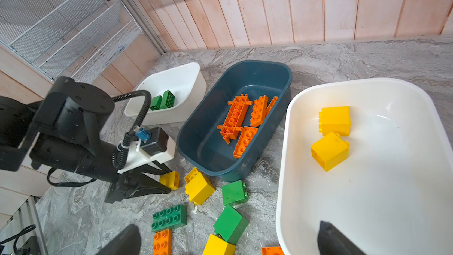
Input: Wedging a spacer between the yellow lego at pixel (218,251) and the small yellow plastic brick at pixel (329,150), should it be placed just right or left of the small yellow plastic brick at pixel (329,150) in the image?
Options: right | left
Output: left
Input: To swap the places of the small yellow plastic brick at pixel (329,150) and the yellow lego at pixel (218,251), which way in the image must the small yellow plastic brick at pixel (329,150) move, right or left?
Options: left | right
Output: left
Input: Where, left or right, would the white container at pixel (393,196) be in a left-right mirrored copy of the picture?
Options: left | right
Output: left
